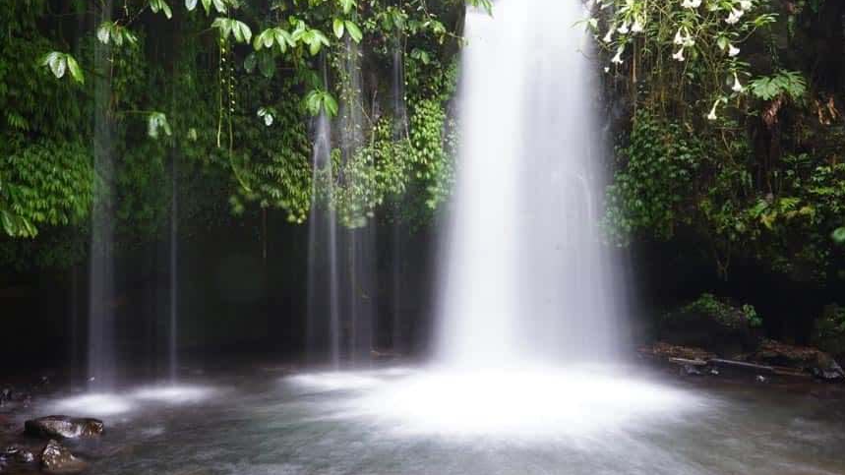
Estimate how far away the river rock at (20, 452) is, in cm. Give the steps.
Endpoints: (0, 451), (37, 455)
Actual size ≈ 22.9 cm
Apparent size = sqrt((37 - 0)^2 + (455 - 451)^2) = 37 px
Focal length ≈ 610 px
Depth = focal length * actual size / apparent size = 610 * 22.9 / 37 = 377.5 cm
